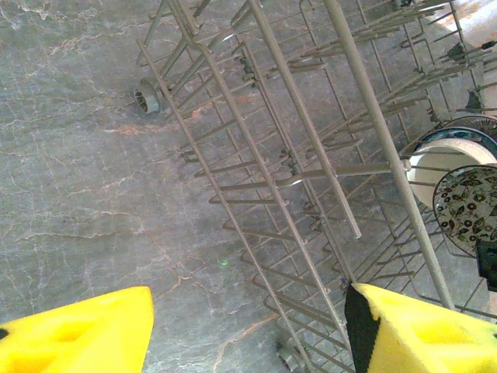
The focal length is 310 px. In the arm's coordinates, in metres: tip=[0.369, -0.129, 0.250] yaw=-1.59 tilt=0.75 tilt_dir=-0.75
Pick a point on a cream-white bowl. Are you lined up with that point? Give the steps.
Cream-white bowl: pixel (470, 153)
Where the gripper would land, going straight down: (123, 242)
Gap right in the picture ≈ 0.381 m
Gap up in the picture ≈ 0.095 m
Picture right, in the arm's axes = (cos(yaw), sin(yaw)) = (cos(-1.59), sin(-1.59)) = (-0.019, -1.000)
Picture up, in the arm's axes = (-sin(yaw), cos(yaw)) = (1.000, -0.019)
Move = gap right * picture right + gap up * picture up = 0.381 * (-0.019, -1.000) + 0.095 * (1.000, -0.019) = (0.088, -0.383) m
Goal = tip + move = (0.369, -0.129) + (0.088, -0.383) = (0.457, -0.512) m
Distance to move = sqrt(0.088^2 + (-0.383)^2) = 0.393 m
Lined up (within 0.02 m)? 0.393 >= 0.02, so no
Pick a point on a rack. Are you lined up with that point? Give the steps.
Rack: pixel (300, 147)
Where the gripper would land, going straight down: (123, 242)
Gap right in the picture ≈ 0.220 m
Gap up in the picture ≈ 0.113 m
Picture right, in the arm's axes = (cos(yaw), sin(yaw)) = (cos(-1.59), sin(-1.59)) = (-0.019, -1.000)
Picture up, in the arm's axes = (-sin(yaw), cos(yaw)) = (1.000, -0.019)
Move = gap right * picture right + gap up * picture up = 0.220 * (-0.019, -1.000) + 0.113 * (1.000, -0.019) = (0.109, -0.222) m
Goal = tip + move = (0.369, -0.129) + (0.109, -0.222) = (0.478, -0.351) m
Distance to move = sqrt(0.109^2 + (-0.222)^2) = 0.247 m
Lined up (within 0.02 m)? 0.247 >= 0.02, so no
